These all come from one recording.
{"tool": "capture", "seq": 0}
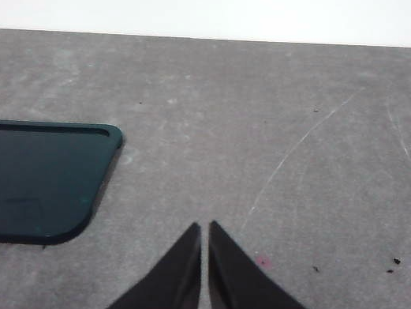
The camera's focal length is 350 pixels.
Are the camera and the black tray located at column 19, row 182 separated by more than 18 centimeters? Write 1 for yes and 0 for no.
1

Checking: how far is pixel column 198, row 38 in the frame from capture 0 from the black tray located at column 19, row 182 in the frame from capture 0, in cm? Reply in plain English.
Between pixel column 198, row 38 in the frame from capture 0 and the black tray located at column 19, row 182 in the frame from capture 0, the distance is 45.9 centimeters.

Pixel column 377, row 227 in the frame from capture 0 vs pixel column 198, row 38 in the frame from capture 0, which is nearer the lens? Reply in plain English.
Looking at pixel column 377, row 227 in the frame from capture 0 and pixel column 198, row 38 in the frame from capture 0, what sits nearer the lens is pixel column 377, row 227 in the frame from capture 0.

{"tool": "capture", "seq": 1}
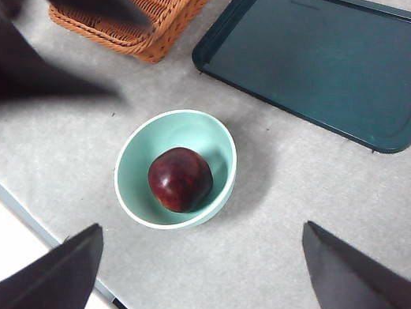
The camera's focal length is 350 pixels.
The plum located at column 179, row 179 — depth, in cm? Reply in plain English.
Measured from the camera, the plum located at column 179, row 179 is 32.2 centimeters away.

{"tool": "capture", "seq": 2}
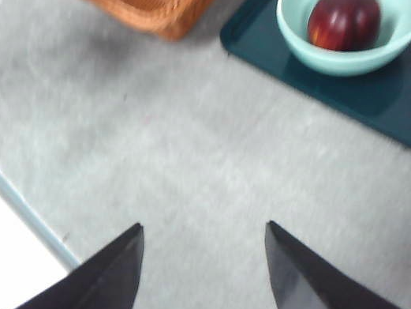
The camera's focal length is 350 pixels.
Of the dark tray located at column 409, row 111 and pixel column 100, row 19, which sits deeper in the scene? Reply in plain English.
In terms of distance to the camera, between the dark tray located at column 409, row 111 and pixel column 100, row 19 the larger belongs to pixel column 100, row 19.

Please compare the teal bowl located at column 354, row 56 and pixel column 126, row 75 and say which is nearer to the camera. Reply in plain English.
Of the two, the teal bowl located at column 354, row 56 and pixel column 126, row 75, the one nearest the camera is the teal bowl located at column 354, row 56.

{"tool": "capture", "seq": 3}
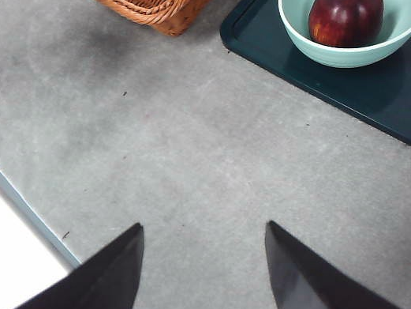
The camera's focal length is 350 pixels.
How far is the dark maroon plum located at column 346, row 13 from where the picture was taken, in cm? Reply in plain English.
Along the camera's viewing axis, the dark maroon plum located at column 346, row 13 is 29.5 centimeters out.

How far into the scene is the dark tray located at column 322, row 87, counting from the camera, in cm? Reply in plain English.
By my estimate, the dark tray located at column 322, row 87 is 32.9 centimeters from the camera.

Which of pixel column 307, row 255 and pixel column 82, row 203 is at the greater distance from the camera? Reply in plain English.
Between pixel column 307, row 255 and pixel column 82, row 203, the greater distance from the camera belongs to pixel column 82, row 203.

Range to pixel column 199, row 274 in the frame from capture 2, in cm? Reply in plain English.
Seen from the camera, pixel column 199, row 274 in the frame from capture 2 lies at a depth of 30.0 centimeters.

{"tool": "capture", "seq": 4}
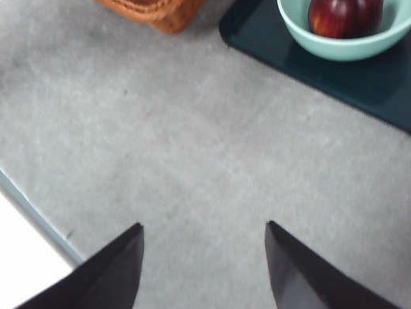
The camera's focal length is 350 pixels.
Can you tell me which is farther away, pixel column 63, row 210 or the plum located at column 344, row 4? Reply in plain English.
Between the plum located at column 344, row 4 and pixel column 63, row 210, the one that lies farther from the camera is pixel column 63, row 210.

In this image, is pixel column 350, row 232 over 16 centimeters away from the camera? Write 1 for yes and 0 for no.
1

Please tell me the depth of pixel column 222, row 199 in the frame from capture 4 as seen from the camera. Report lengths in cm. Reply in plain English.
By my estimate, pixel column 222, row 199 in the frame from capture 4 is 31.5 centimeters from the camera.

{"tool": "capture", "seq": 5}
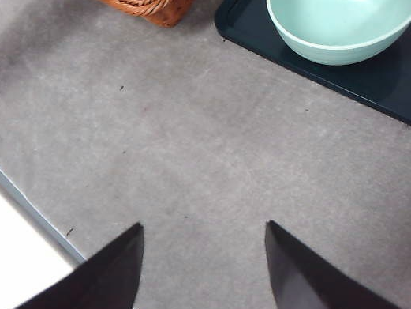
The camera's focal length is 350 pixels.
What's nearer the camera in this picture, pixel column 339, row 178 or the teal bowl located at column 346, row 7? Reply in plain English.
The nearer to the camera, of pixel column 339, row 178 and the teal bowl located at column 346, row 7, is pixel column 339, row 178.

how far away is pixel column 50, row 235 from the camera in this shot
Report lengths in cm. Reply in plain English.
The camera sees pixel column 50, row 235 at a depth of 35.0 centimeters.

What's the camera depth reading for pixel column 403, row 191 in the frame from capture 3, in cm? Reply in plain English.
The range from the camera to pixel column 403, row 191 in the frame from capture 3 is 28.2 centimeters.

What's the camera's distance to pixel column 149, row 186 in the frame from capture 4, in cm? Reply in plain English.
The camera is separated from pixel column 149, row 186 in the frame from capture 4 by 33.9 centimeters.

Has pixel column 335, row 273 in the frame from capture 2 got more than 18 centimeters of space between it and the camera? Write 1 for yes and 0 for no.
0

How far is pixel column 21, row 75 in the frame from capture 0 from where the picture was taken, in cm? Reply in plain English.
The scene depth at pixel column 21, row 75 in the frame from capture 0 is 50.3 centimeters.

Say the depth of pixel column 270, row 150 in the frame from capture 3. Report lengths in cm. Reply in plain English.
The image puts pixel column 270, row 150 in the frame from capture 3 at a depth of 32.3 centimeters.

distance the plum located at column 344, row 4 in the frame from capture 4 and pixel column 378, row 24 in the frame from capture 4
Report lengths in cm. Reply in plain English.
Measured in 3D, the distance from the plum located at column 344, row 4 in the frame from capture 4 to pixel column 378, row 24 in the frame from capture 4 is 4.1 centimeters.

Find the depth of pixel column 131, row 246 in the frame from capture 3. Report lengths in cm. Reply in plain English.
From where the picture was taken, pixel column 131, row 246 in the frame from capture 3 is about 10.5 centimeters away.

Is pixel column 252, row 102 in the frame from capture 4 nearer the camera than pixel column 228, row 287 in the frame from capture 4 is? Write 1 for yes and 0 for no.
0

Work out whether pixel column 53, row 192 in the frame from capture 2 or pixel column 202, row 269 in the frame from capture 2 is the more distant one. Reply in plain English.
For pixel column 53, row 192 in the frame from capture 2 versus pixel column 202, row 269 in the frame from capture 2, the deeper object is pixel column 53, row 192 in the frame from capture 2.

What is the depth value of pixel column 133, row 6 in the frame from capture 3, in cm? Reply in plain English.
In camera coordinates, pixel column 133, row 6 in the frame from capture 3 has a depth of 35.4 centimeters.

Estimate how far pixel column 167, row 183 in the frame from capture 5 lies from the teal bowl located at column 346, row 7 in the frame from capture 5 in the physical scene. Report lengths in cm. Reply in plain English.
Between the teal bowl located at column 346, row 7 in the frame from capture 5 and pixel column 167, row 183 in the frame from capture 5, the distance is 23.8 centimeters.

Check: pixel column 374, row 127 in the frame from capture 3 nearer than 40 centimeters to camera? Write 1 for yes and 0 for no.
1

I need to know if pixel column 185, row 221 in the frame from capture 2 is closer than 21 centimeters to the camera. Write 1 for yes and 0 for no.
0

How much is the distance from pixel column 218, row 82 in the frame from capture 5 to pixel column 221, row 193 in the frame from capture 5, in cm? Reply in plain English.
The 3D distance between pixel column 218, row 82 in the frame from capture 5 and pixel column 221, row 193 in the frame from capture 5 comes to 11.5 centimeters.

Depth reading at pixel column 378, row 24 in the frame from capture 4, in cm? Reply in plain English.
The distance between the lens and pixel column 378, row 24 in the frame from capture 4 is 30.8 centimeters.

